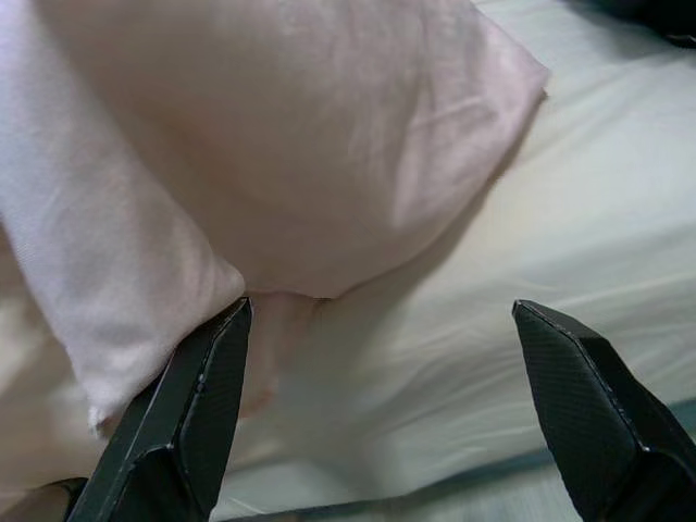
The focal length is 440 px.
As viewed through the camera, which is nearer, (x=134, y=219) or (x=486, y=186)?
(x=134, y=219)

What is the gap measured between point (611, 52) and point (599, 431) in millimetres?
402

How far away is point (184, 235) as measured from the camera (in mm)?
90

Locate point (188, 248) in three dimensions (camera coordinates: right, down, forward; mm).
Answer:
(-32, -2, 89)

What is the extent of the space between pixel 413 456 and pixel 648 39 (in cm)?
39.6

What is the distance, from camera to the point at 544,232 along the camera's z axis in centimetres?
27.3

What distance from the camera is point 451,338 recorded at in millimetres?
270

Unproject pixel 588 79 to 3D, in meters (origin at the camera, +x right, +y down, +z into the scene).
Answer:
(0.195, -0.143, 0.356)

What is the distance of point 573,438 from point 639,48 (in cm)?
40.5

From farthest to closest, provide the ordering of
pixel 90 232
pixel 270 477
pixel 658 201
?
pixel 270 477, pixel 658 201, pixel 90 232

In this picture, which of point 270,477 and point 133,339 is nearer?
point 133,339

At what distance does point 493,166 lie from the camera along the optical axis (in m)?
0.300

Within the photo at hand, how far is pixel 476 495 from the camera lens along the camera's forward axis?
561 mm

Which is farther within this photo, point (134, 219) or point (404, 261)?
point (404, 261)

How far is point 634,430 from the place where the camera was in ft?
0.225

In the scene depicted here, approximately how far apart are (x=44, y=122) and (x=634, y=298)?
0.290 meters

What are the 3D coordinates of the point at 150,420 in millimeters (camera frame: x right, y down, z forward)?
(-31, 26, 69)

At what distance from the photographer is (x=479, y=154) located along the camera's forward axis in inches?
11.40

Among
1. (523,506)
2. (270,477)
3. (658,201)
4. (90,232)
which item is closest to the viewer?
(90,232)

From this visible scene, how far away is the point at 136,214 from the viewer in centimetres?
8.1

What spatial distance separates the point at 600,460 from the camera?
0.076 metres

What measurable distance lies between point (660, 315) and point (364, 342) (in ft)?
0.580

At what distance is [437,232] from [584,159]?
118mm
